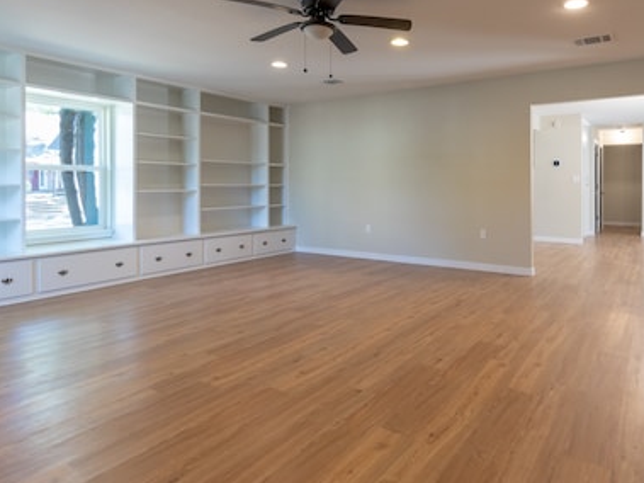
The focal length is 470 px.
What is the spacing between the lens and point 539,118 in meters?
8.46

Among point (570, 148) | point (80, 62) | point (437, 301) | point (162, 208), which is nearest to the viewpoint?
point (437, 301)

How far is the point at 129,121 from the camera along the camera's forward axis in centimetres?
607

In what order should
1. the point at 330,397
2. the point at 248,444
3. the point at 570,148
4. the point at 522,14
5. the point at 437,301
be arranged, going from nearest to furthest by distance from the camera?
the point at 248,444 < the point at 330,397 < the point at 522,14 < the point at 437,301 < the point at 570,148

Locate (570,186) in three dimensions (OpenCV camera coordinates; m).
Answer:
(4.67, -1.03, 8.05)

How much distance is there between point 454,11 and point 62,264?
181 inches

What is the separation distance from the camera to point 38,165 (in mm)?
5717

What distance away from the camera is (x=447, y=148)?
6.08 metres

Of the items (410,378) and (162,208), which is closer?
(410,378)

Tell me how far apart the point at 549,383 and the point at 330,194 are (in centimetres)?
538

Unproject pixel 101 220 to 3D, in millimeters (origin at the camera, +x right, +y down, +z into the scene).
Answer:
(-2684, -301, 6395)

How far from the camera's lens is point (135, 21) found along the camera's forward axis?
3973mm

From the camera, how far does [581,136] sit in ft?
25.9

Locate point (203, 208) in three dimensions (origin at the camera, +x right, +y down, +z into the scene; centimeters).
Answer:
(-165, -51, 711)

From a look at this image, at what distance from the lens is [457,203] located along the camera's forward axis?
19.9 ft

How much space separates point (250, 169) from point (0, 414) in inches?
219

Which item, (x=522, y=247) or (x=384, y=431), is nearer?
(x=384, y=431)

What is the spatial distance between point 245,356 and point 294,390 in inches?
26.9

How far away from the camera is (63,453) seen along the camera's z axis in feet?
7.43

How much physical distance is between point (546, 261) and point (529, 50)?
332 centimetres

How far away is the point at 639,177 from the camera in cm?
1052

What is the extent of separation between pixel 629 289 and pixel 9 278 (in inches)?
243

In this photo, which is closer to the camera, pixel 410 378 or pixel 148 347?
pixel 410 378
